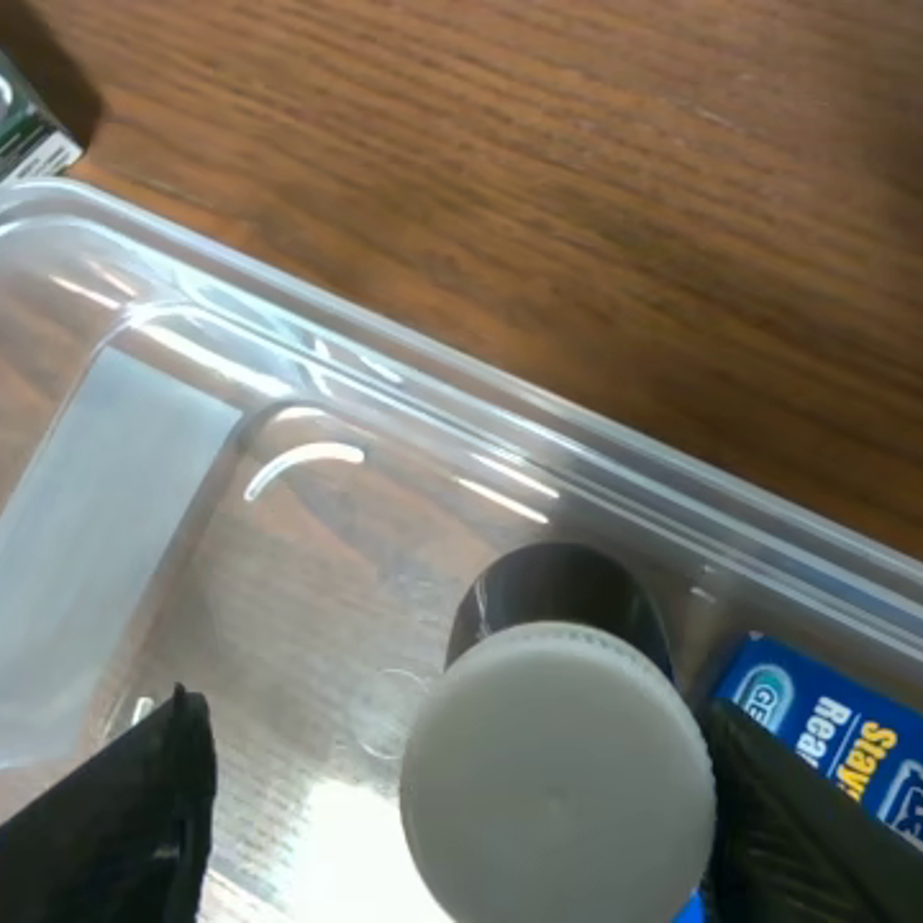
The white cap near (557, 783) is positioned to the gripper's right.
